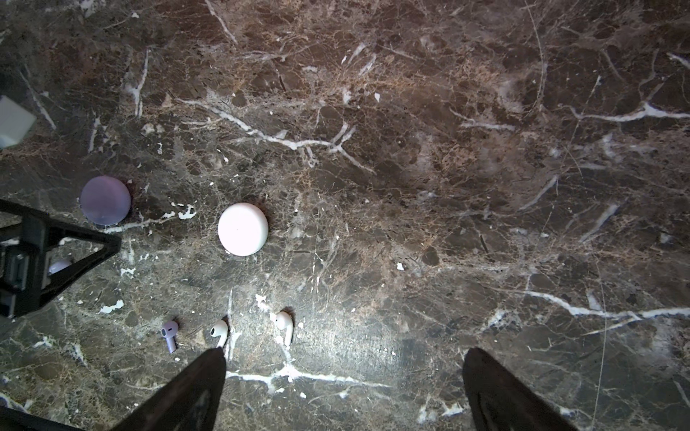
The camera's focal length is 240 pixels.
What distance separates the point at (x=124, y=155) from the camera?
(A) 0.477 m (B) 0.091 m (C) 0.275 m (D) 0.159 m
C
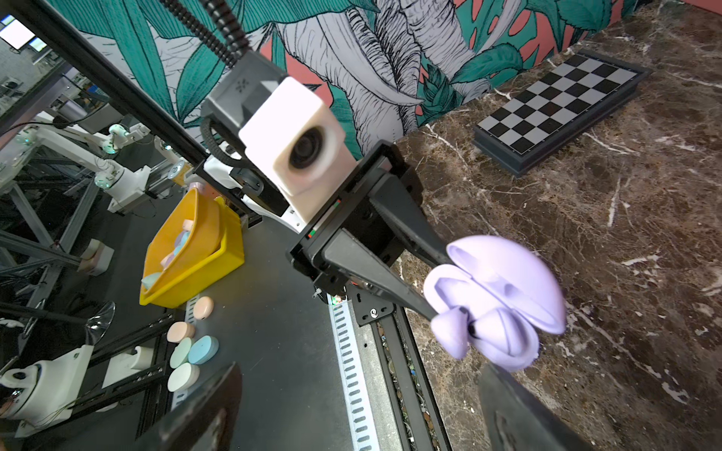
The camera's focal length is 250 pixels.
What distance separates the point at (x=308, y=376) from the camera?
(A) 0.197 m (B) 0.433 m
B
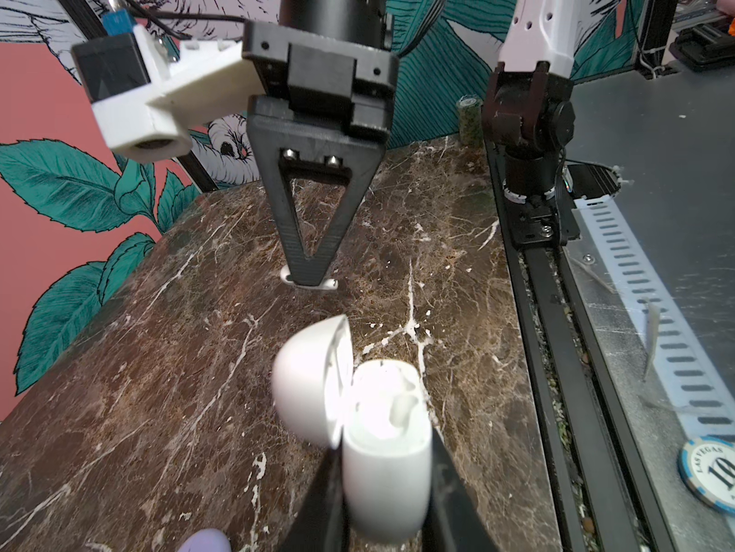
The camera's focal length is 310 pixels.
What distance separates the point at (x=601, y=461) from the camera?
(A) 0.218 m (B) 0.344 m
A
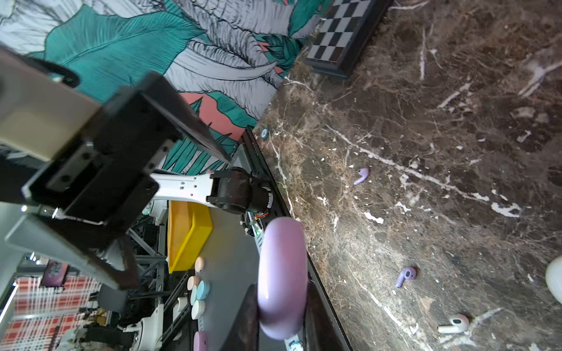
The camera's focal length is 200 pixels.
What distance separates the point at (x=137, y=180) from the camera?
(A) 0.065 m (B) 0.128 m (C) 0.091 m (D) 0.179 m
D
